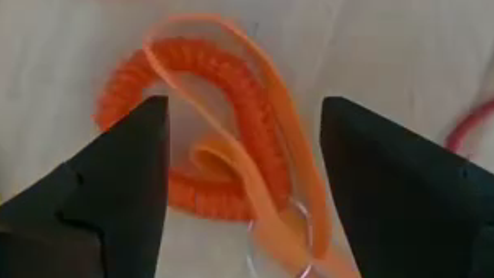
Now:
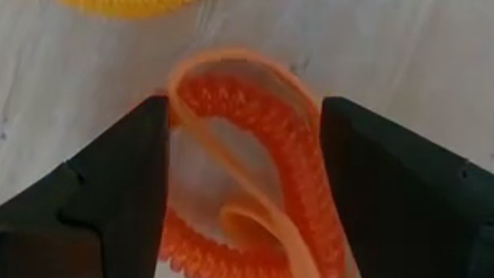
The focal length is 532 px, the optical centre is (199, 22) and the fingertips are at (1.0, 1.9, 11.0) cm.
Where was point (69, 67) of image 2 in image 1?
[67, 36]
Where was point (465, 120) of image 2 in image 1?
[387, 69]
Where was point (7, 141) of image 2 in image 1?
[17, 102]
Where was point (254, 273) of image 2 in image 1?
[218, 198]
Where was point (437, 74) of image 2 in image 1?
[362, 32]
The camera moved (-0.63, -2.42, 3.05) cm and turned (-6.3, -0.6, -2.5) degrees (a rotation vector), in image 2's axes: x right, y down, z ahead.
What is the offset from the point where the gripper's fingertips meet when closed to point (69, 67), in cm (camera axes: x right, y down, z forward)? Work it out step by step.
In image 1: (67, 36)
Lens distortion: small
Without the rotation = (67, 36) rotated by (6.3, 0.6, 2.5) degrees = (73, -28)
Parallax in y = -28 − 67 = -95 px
Pixels from centre = -28 − 22 = -50 px
Depth = (focal length × move down − pixels from centre × move ahead) / parallax = (532 × (-2.42) − (-50) × 3.05) / (-95) = (-1287.44 − (-152.5)) / (-95) = -1134.94 / (-95) = 11.9 cm
Right of the camera = (x − centre x) × depth / focal length = (69 − 199) × 11.9 / 532 = -2.9 cm
Down from the camera = (y − centre y) × depth / focal length = (67 − 22) × 11.9 / 532 = 1.0 cm
Offset = (right, down, depth) − fingertips = (-2.9, 1.0, 11.9) − (1.0, 1.9, 11.0) = (-3.9, -0.9, 0.9) cm
Between the fingers? maybe
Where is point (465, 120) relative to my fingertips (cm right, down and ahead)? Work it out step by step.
In image 1: (387, 69)
Lens distortion: small
Without the rotation = (387, 69) rotated by (6.3, 0.6, 2.5) degrees = (391, 19)
Parallax in y = 19 − 120 = -101 px
Pixels from centre = 19 − 22 = -3 px
Depth = (focal length × move down − pixels from centre × move ahead) / parallax = (532 × (-2.42) − (-3) × 3.05) / (-101) = (-1287.44 − (-9.15)) / (-101) = -1278.29 / (-101) = 12.7 cm
Right of the camera = (x − centre x) × depth / focal length = (465 − 199) × 12.7 / 532 = 6.3 cm
Down from the camera = (y − centre y) × depth / focal length = (120 − 22) × 12.7 / 532 = 2.3 cm
Offset = (right, down, depth) − fingertips = (6.3, 2.3, 12.7) − (1.0, 1.9, 11.0) = (5.3, 0.4, 1.7) cm
Between the fingers? no
